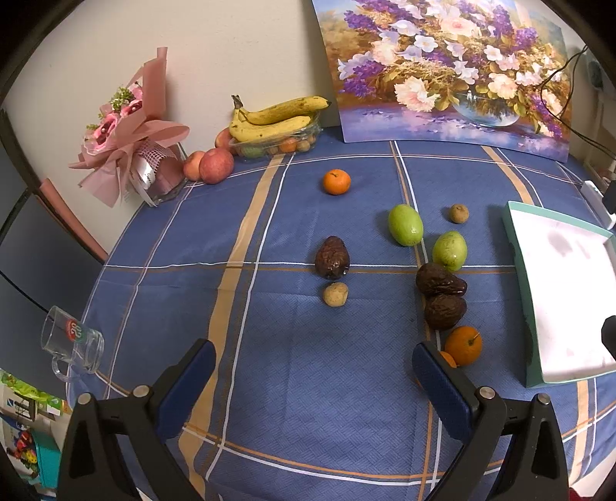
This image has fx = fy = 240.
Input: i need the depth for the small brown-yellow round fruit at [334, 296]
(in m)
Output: Somewhere near 0.224 metres.
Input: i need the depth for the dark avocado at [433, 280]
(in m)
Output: Somewhere near 0.199 metres.
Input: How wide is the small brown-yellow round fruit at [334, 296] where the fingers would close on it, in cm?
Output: Maybe 2.4 centimetres.
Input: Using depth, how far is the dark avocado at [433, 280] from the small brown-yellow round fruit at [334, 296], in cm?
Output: Just about 9.6 centimetres.
